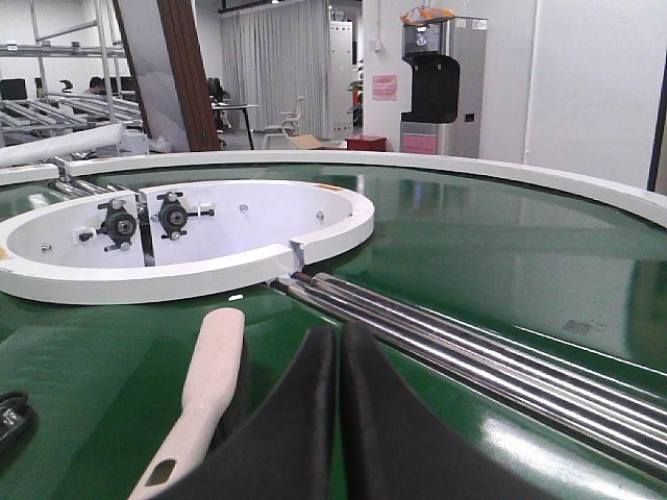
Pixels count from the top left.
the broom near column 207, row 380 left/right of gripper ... Left.
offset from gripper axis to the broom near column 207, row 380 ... 8.7 cm left and 15.9 cm down.
